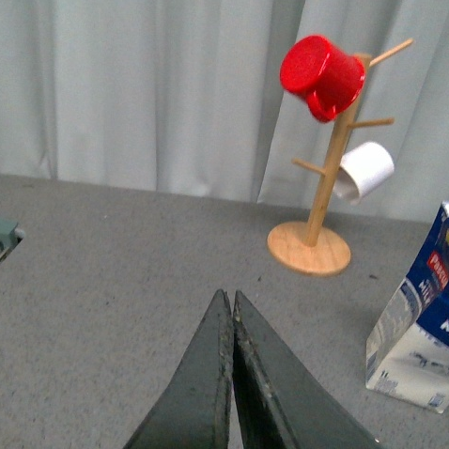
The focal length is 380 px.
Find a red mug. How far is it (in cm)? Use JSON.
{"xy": [317, 72], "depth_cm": 39.3}
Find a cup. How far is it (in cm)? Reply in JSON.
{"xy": [365, 166], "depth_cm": 50.7}
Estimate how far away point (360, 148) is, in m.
0.523
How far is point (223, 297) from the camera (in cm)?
9.2
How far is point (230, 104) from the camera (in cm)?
62.5
